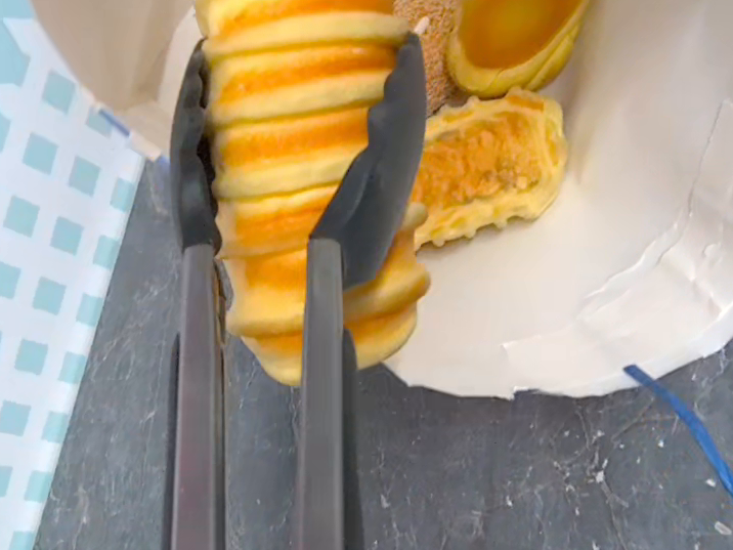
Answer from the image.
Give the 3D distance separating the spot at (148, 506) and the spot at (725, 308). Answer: 428mm.
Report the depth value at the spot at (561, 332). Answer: 342mm.
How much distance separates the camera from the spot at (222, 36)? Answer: 179mm.
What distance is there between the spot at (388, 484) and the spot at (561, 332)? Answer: 148mm.
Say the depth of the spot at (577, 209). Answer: 376mm.
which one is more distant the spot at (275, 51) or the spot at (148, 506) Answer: The spot at (148, 506).
